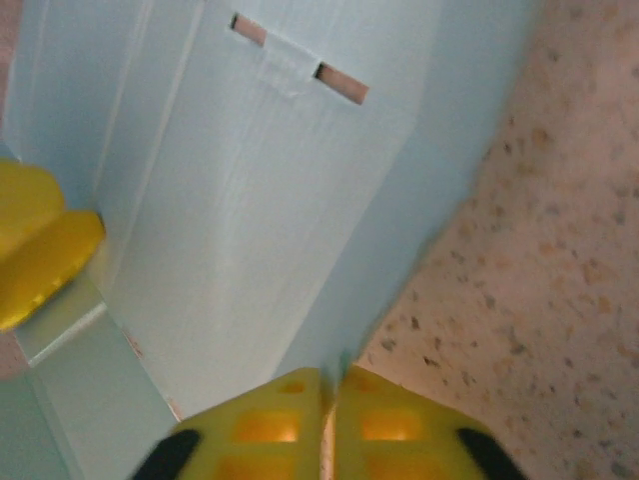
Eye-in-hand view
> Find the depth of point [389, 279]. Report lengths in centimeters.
Approximately 10.3cm.
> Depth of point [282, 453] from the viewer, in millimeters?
Around 59mm.
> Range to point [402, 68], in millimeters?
Around 98mm.
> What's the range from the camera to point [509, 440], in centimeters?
About 8.8cm.
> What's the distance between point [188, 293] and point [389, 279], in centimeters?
The distance is about 8.9cm.
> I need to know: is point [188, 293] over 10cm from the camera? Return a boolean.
true
